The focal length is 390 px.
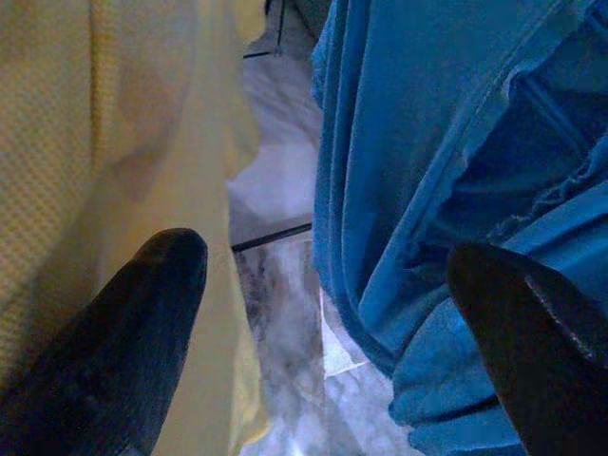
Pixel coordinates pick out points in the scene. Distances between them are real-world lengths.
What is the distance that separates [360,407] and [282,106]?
2.556ft

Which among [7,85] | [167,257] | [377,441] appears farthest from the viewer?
[377,441]

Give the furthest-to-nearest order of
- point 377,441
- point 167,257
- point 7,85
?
1. point 377,441
2. point 167,257
3. point 7,85

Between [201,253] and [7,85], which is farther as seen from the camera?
[201,253]

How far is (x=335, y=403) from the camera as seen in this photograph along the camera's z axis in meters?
0.739

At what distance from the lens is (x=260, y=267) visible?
841 mm

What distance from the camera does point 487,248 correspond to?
0.287ft

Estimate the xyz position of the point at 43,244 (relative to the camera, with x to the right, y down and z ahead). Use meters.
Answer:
(-0.043, 0.003, 0.063)

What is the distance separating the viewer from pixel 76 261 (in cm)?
7.6

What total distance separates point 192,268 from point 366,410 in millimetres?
747

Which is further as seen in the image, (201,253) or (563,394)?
(201,253)

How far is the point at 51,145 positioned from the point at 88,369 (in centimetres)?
3.6

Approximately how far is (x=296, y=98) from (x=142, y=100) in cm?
106.1

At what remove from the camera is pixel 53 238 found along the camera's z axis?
0.064 meters

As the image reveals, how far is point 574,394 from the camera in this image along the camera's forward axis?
0.061 meters

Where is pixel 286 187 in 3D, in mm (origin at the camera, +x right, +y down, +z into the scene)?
(-50, -98, 949)

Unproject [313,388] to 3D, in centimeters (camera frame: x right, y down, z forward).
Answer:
(1.4, 31.1, 74.8)

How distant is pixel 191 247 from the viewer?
0.090m

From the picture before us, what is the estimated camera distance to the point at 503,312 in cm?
7.8

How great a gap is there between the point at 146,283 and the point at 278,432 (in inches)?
28.52

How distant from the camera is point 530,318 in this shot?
69 mm

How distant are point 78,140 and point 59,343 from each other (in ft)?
0.116

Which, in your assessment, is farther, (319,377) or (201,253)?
(319,377)
